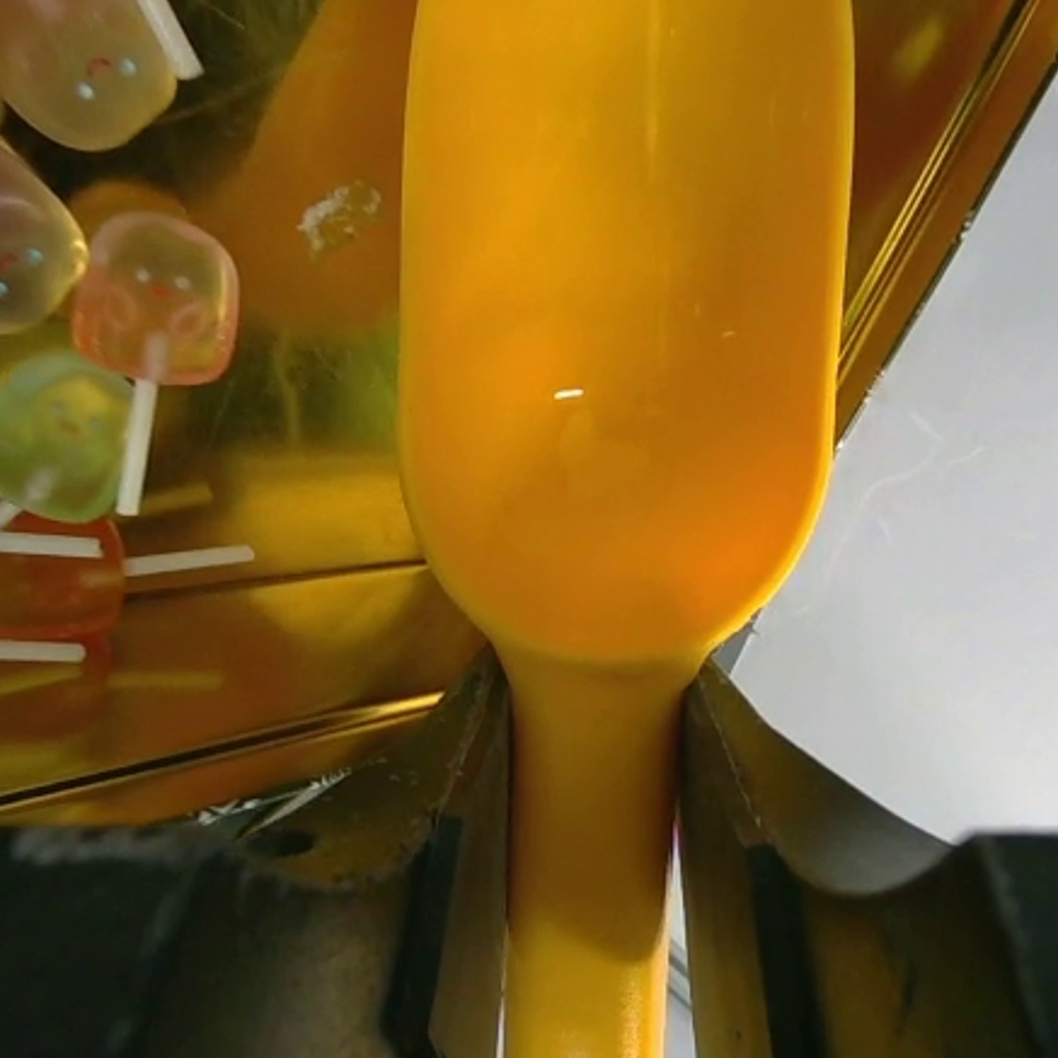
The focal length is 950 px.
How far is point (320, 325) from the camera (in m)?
0.15
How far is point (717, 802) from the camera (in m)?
0.10
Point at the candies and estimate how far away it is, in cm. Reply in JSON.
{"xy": [35, 301], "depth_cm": 11.6}
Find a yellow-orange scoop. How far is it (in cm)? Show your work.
Location: (618, 301)
Edges: (410, 510), (815, 518)
Size in pixels = √((815 − 410)² + (518 − 510)²) = 405 px
True size ≈ 4.9 cm
Distance from the camera = focal length × true size / size in pixels = 950 × 4.9 / 405 = 11.5 cm
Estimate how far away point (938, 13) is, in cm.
15.7
